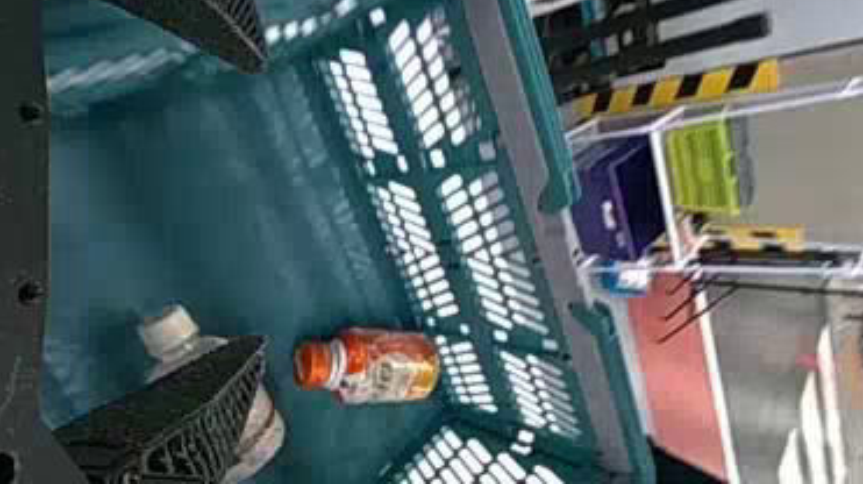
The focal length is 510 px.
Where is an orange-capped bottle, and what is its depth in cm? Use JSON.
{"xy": [375, 364], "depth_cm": 44.9}
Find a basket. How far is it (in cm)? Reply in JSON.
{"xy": [331, 194], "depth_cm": 48.3}
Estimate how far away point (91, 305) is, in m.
0.352
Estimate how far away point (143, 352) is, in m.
0.375
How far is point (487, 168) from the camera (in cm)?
37.4
